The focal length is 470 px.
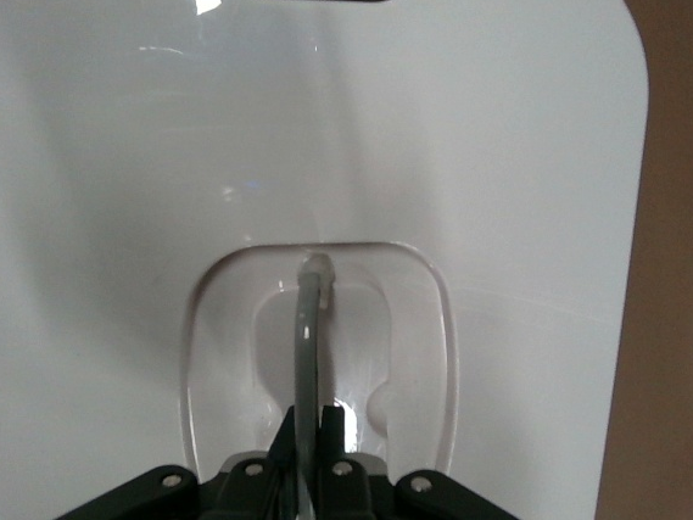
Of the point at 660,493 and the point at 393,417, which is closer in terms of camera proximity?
the point at 393,417

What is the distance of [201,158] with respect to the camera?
15.2 cm

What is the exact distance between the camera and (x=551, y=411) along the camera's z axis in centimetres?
17.5

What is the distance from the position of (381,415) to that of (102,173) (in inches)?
4.88

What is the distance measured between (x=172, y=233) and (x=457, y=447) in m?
0.13

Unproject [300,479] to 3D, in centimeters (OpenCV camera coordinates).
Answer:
(-1.3, 6.2, 13.1)

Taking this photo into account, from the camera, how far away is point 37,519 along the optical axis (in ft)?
0.58

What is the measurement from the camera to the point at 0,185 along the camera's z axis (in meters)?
0.14

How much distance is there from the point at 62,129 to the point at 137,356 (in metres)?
0.08

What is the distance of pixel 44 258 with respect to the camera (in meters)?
0.15

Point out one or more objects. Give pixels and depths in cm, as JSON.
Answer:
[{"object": "thin grey handle", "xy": [307, 340], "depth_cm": 13.4}]

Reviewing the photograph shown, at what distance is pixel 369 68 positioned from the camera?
14.9 cm

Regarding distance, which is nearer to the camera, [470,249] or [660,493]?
[470,249]

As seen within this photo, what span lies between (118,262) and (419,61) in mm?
117

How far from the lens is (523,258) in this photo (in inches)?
6.46

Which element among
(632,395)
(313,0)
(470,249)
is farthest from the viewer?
(632,395)

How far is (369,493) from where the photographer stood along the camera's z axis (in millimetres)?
108

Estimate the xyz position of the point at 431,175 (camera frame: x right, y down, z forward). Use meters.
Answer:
(0.029, -0.028, 0.159)
